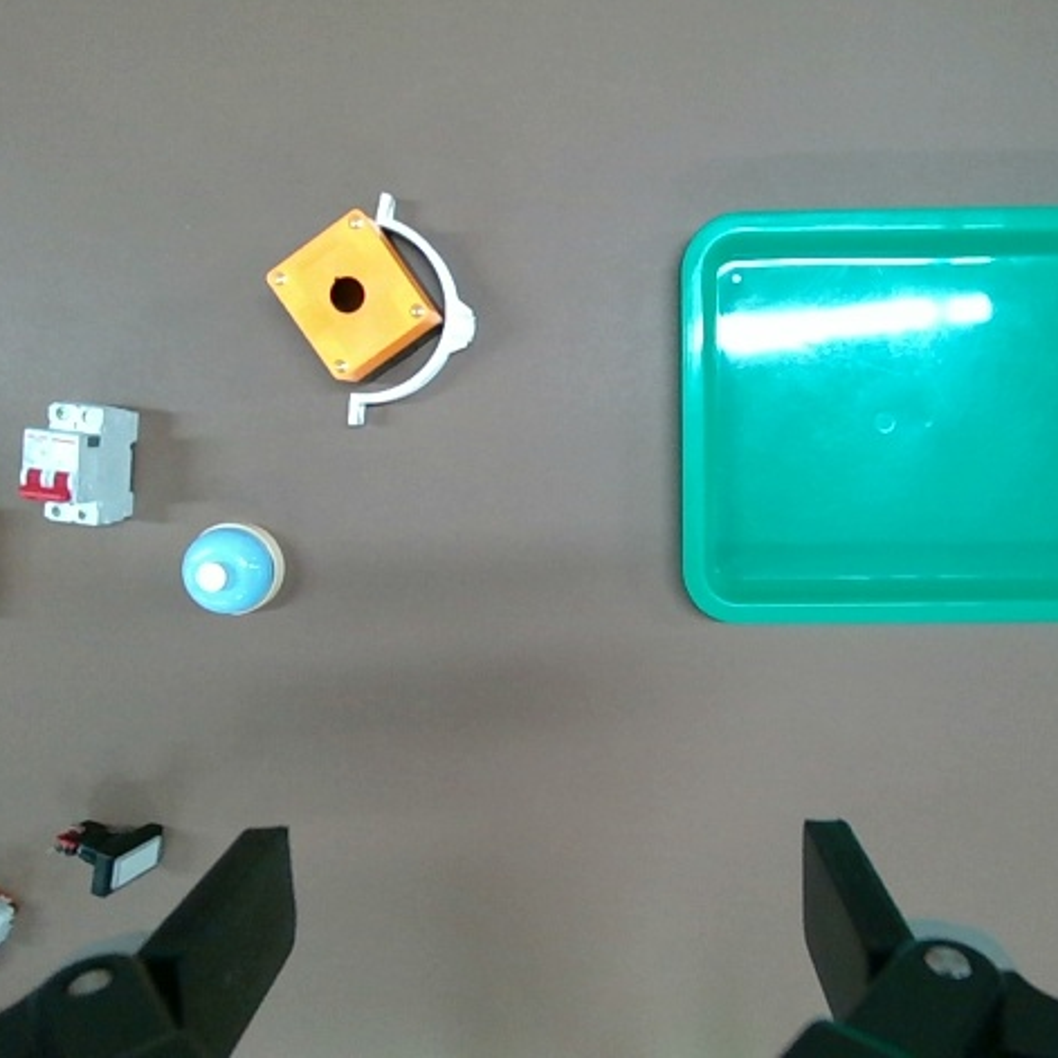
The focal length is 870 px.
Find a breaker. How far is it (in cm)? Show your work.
Pixel: (77, 457)
Opposite edges: (75, 522), (81, 405)
Span in the image = √((81 - 75)² + (522 - 405)²) = 117 px
Real span ≈ 7.5 cm
Depth = focal length · real span / span in the image = 870 · 7.5 / 117 = 55.8 cm
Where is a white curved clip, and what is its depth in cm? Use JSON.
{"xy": [457, 333], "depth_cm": 57.2}
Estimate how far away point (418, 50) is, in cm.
56.3
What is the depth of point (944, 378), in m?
0.572
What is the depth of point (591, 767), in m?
0.615
